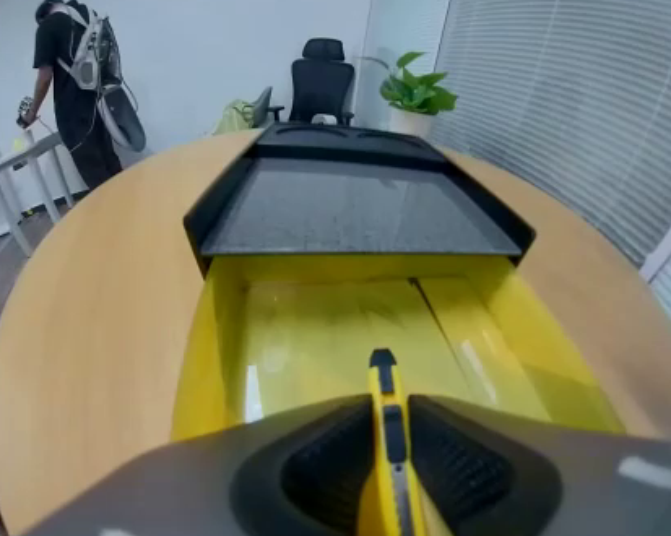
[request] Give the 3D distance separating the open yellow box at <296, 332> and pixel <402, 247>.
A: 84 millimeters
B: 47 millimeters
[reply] A
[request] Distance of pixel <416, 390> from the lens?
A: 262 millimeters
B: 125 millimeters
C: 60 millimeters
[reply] B
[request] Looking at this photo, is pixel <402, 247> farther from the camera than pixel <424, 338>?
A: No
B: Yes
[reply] A
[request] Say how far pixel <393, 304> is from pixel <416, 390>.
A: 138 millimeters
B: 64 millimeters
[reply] B
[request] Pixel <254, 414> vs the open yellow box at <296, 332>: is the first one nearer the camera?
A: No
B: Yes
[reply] B
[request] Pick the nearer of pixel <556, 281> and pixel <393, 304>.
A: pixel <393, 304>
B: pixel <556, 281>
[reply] A
